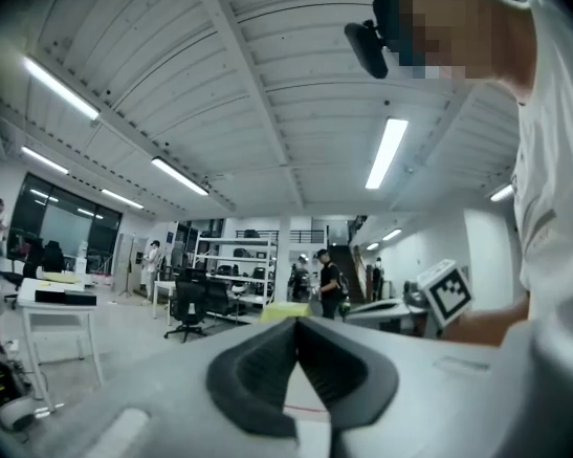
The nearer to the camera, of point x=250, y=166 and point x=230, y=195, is point x=250, y=166.
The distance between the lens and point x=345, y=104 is 1.45 m.
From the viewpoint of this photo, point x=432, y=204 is 3.06 m away.
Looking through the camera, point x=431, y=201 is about 2.97 m away.
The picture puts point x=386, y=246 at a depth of 5.09 m.
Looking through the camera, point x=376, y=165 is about 1.74 m away.
